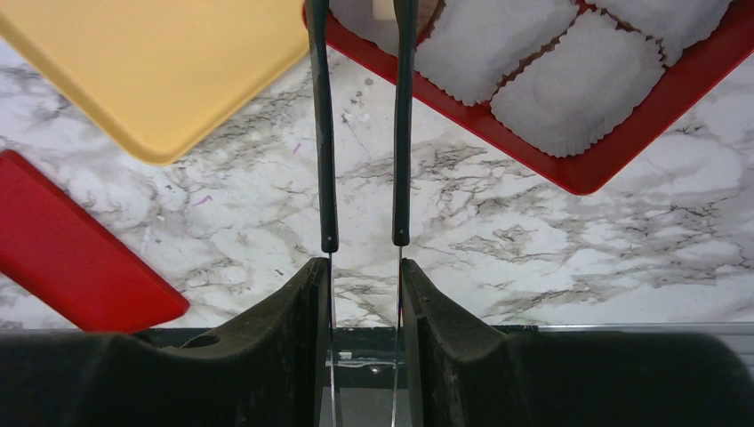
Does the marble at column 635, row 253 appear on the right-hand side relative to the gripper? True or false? True.
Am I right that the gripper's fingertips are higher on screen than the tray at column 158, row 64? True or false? False.
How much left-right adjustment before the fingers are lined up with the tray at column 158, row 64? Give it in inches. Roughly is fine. Left 6 in.
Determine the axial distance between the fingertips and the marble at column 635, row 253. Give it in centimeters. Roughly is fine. Around 10 cm.
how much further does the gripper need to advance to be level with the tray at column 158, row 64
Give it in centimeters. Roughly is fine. Around 19 cm.
